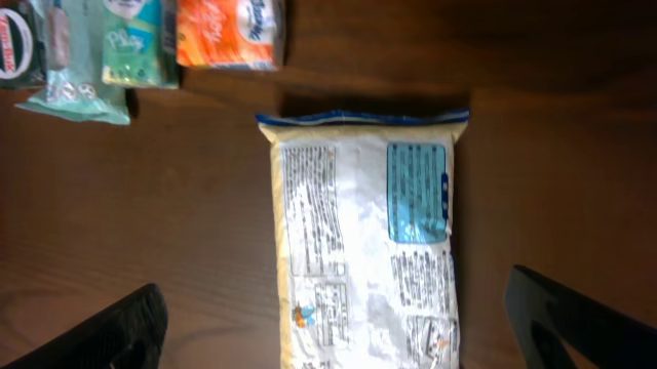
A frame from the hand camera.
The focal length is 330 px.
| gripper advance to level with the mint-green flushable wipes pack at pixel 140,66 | 7.1 inches |
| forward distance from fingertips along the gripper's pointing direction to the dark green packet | 8.8 inches |
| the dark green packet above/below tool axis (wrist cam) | up by 3.1 inches |
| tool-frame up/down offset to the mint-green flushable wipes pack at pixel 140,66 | up by 1.9 inches |
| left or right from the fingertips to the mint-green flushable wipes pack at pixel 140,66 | left |
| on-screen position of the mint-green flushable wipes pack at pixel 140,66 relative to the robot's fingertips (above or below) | above |
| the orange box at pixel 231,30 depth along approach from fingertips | 6.8 inches |
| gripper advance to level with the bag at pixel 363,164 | 4.4 inches |
